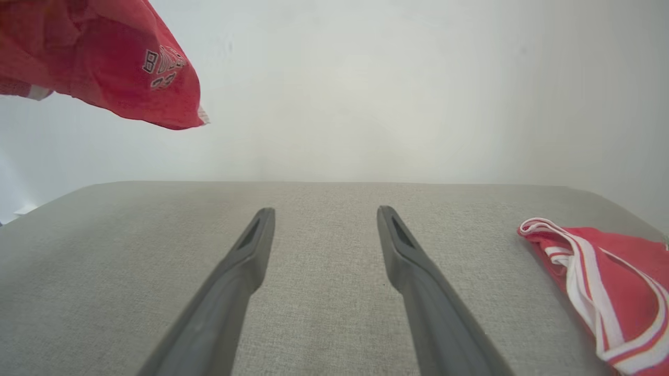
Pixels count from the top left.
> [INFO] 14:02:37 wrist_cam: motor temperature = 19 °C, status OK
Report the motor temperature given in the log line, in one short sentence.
The motor temperature is 19 °C.
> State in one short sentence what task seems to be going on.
A robot seems to be handling red clothing or cloth, perhaps to sort or fold it.
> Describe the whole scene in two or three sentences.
Two dark gripper fingers reach over a plain greyish surface with a pale wall behind it. A piece of red fabric with some lettering hangs into view at the upper left, and red fabric with white stripes lies at the right edge.
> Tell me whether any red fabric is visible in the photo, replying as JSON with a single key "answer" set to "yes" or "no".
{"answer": "yes"}
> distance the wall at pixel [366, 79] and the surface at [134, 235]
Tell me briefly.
About 0.491m, straight-line.
